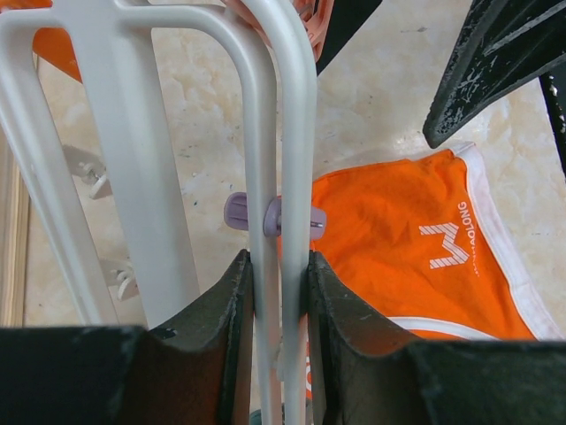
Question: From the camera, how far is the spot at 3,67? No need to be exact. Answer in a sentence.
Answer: The depth is 0.13 metres.

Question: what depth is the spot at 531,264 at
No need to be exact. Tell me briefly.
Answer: Roughly 0.30 metres from the viewpoint.

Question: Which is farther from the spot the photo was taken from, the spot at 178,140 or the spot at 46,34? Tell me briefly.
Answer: Looks like the spot at 178,140.

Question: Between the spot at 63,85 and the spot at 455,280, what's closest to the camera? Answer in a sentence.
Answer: That would be the spot at 455,280.

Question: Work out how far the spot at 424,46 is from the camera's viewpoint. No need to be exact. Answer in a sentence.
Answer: That's 0.33 metres.

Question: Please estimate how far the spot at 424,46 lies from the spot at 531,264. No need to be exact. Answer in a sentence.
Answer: I'd say 0.20 metres.

